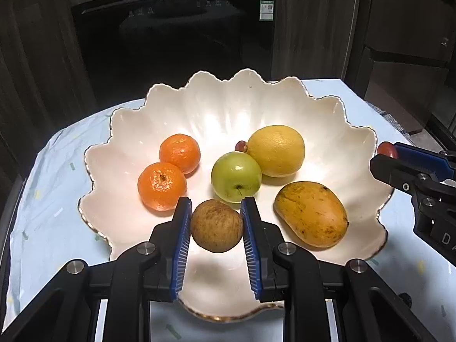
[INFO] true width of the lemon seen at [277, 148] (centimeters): 5.9
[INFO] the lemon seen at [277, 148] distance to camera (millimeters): 223
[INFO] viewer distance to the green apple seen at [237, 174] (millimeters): 208
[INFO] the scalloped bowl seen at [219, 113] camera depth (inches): 12.4
